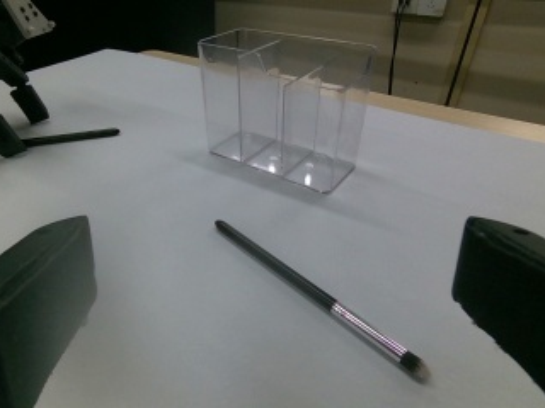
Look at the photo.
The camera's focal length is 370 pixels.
From the camera, the spot at pixel column 453, row 77 is more distant than the spot at pixel column 418, row 191 by 104.5 cm.
From the camera, the spot at pixel column 445, row 274 is more distant than the spot at pixel column 448, row 359 by 4.5 cm.
From the camera, the spot at pixel column 72, row 208 is more distant than the spot at pixel column 317, row 337 by 8.1 cm.
